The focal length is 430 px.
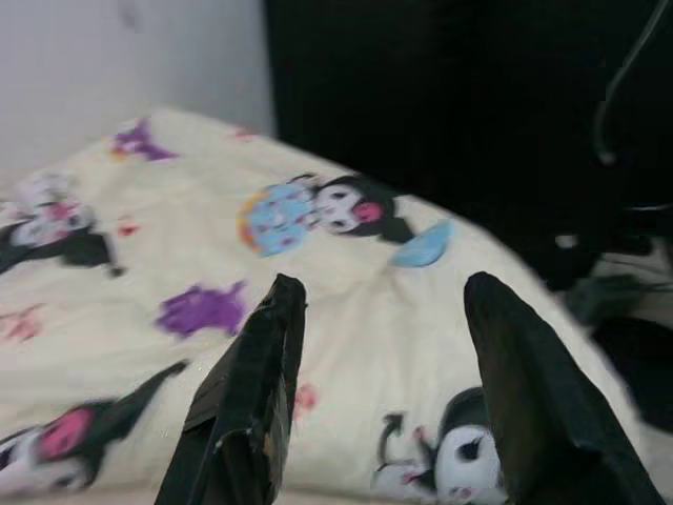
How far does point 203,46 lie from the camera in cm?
96.8

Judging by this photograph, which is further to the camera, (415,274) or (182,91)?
(182,91)

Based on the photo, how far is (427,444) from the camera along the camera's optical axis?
375 mm

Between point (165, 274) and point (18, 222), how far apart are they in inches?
9.47

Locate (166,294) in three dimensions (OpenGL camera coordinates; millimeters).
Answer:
(-220, -55, -554)

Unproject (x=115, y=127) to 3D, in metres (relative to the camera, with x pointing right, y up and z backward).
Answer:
(-0.421, 0.233, -0.812)

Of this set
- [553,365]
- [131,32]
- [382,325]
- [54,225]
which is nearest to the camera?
[553,365]

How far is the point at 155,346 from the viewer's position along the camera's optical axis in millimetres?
488

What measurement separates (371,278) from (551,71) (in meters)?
0.709

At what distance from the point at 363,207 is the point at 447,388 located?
13.50 inches

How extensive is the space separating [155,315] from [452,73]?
813mm

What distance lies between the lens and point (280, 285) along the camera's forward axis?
9.8cm

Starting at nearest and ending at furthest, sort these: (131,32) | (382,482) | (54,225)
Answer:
(382,482), (54,225), (131,32)

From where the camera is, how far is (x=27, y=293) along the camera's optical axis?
0.531m

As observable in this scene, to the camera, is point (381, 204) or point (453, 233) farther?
point (381, 204)

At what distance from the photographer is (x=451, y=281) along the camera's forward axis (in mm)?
478

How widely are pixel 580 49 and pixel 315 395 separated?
0.888 metres

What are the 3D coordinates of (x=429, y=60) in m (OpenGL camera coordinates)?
(0.187, 0.392, -0.884)

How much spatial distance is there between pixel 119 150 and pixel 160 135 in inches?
3.15

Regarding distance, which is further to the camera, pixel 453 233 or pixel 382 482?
pixel 453 233

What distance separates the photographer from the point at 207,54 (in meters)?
0.986

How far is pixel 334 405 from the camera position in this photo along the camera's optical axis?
38.8 cm

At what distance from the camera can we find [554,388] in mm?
67
